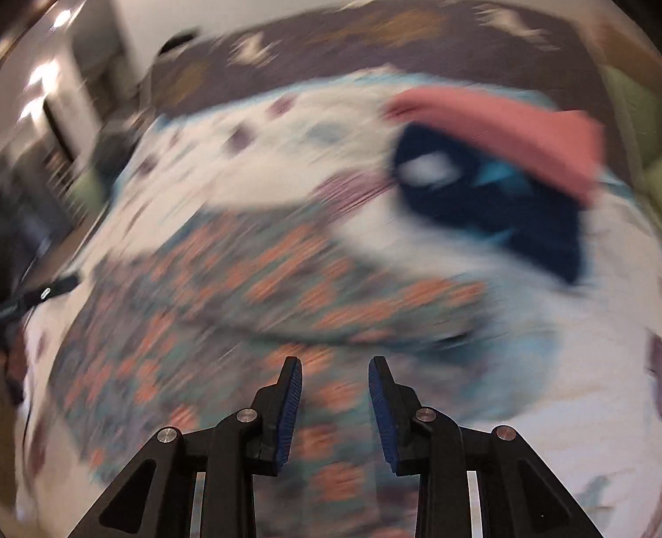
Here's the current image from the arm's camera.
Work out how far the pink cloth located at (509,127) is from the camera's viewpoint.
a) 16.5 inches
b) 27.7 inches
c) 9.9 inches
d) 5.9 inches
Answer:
d) 5.9 inches
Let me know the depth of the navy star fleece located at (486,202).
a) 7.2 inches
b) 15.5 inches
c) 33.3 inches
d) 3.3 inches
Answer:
a) 7.2 inches
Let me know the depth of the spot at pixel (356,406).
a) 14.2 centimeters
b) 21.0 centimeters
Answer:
a) 14.2 centimeters
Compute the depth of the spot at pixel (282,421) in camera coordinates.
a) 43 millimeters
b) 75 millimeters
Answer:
b) 75 millimeters
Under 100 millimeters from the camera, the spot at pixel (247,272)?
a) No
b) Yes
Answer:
a) No
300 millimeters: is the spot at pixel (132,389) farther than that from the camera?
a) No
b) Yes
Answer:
a) No
